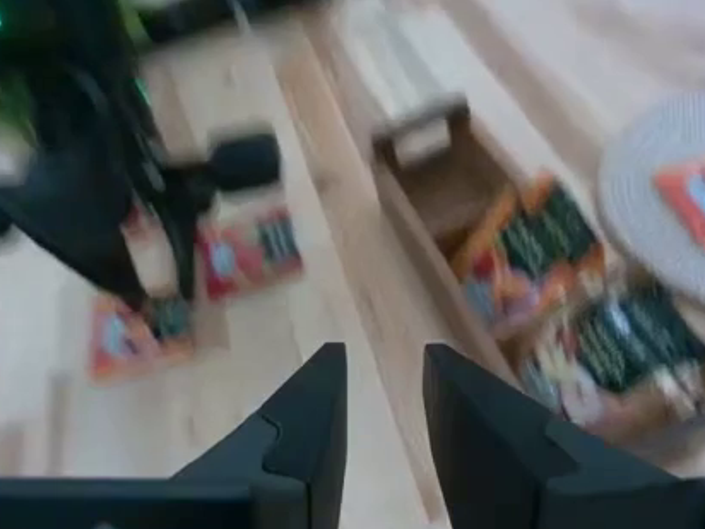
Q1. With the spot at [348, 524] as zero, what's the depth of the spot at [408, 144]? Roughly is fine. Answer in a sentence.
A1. The distance from the camera to the spot at [408, 144] exceeds that to the spot at [348, 524] by 10 cm.

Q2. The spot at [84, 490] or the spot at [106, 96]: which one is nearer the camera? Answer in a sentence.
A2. Out of the spot at [84, 490] and the spot at [106, 96], closest to the camera is the spot at [84, 490].

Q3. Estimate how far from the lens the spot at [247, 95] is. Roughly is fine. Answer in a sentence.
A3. From the viewpoint of this photo, the spot at [247, 95] is 54 cm away.

